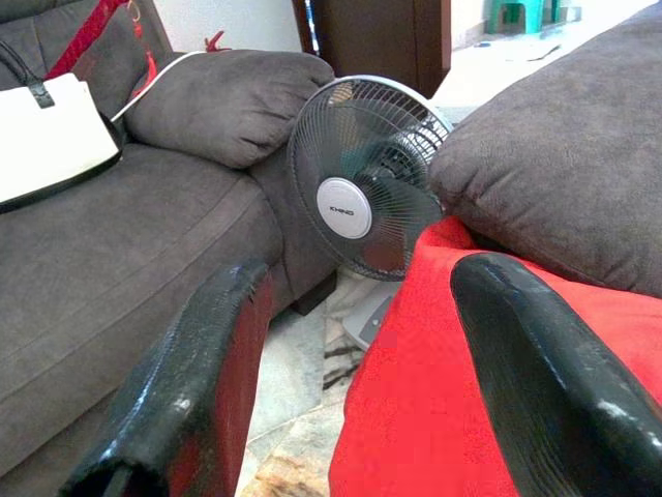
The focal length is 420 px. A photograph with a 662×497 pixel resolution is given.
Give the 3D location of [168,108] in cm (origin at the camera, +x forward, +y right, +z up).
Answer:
(85.1, -33.2, 28.6)

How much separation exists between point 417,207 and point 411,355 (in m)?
0.26

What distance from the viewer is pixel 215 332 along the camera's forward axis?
0.219 feet

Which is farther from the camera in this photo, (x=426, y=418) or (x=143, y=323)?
(x=143, y=323)

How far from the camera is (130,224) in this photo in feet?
2.16

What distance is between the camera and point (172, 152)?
2.778 ft

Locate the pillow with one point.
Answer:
(446,415)

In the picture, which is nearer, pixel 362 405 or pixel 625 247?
pixel 625 247

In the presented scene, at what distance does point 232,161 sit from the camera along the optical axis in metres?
0.72

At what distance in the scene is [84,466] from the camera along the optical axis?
0.171 feet

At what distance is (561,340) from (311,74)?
2.490ft

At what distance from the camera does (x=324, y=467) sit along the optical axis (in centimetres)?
72.6

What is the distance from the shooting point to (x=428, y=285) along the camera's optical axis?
387 mm

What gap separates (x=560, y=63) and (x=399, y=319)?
14.17 inches

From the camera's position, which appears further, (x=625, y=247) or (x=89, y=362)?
(x=89, y=362)

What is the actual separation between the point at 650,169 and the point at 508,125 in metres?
0.12

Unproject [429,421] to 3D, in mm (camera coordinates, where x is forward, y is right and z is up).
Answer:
(366, 89, -156)

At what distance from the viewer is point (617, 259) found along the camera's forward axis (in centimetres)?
31.8
